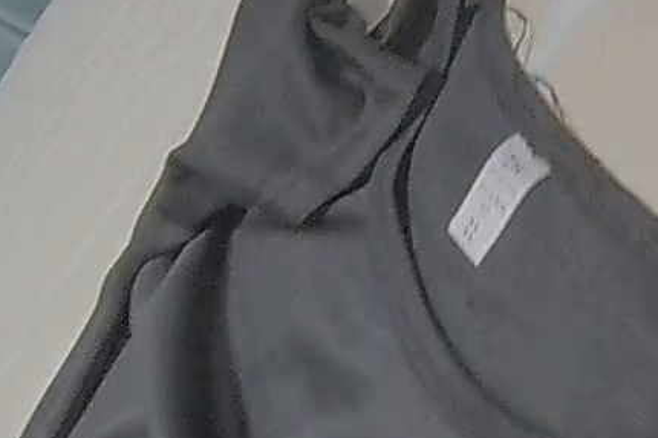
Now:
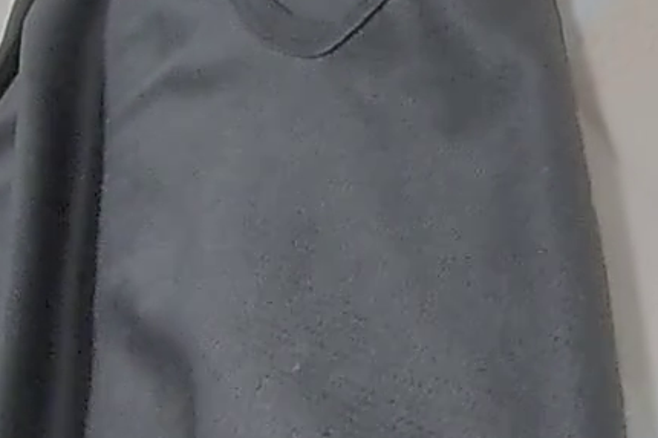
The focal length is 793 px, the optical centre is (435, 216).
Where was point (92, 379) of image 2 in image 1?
out of view
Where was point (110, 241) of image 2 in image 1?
out of view
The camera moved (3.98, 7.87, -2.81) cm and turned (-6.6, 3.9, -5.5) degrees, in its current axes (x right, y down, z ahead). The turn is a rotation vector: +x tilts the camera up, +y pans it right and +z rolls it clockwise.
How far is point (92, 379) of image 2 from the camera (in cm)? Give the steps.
Match in image 1: out of view, so can't triangulate
Depth by eye ≈ 20.1 cm
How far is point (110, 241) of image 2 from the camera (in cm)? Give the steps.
Match in image 1: out of view, so can't triangulate
Depth by eye ≈ 22.6 cm
